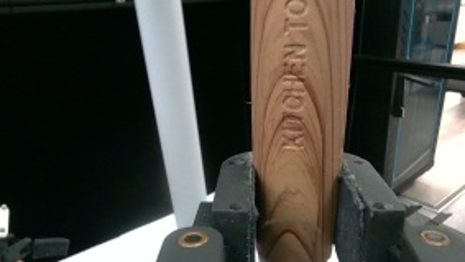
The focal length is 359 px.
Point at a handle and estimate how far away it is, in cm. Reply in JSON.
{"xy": [303, 116], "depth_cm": 8.4}
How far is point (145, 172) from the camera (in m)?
1.289
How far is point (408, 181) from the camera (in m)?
2.076
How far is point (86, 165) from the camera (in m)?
1.131
